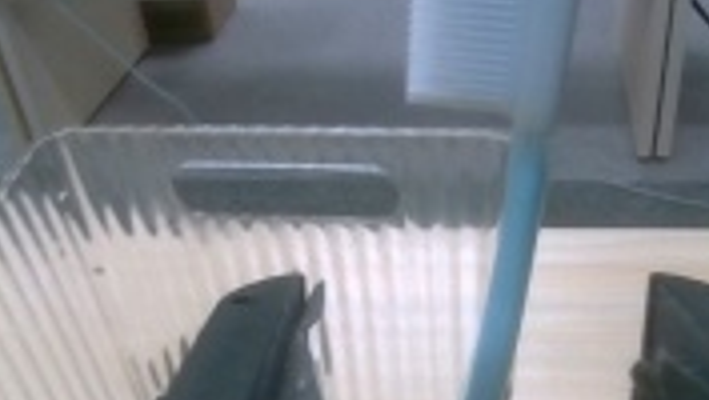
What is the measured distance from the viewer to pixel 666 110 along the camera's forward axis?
63.51 inches

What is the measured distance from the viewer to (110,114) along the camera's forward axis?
1.98m

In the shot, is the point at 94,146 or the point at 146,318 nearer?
the point at 94,146

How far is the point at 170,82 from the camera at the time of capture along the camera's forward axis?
210.9cm

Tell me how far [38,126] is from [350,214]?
172.9 centimetres

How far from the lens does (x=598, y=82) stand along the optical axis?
195.7 centimetres

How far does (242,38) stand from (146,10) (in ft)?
0.79

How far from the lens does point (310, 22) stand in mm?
2345

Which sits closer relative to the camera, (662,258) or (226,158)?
(226,158)

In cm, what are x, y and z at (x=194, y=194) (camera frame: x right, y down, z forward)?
(-3.7, -0.1, 20.5)

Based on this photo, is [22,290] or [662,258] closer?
[22,290]

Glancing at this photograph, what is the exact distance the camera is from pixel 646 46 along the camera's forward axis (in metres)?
1.57

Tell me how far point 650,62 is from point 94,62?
116.2 cm

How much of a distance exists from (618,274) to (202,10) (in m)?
2.08

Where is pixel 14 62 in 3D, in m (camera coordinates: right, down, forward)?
(-0.645, -0.259, 1.717)

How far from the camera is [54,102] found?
183.7cm

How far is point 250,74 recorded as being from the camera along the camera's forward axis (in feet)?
6.92

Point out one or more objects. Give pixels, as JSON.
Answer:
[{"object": "light-blue toothbrush", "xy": [506, 286]}, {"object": "clear ribbed plastic container", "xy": [70, 302]}]
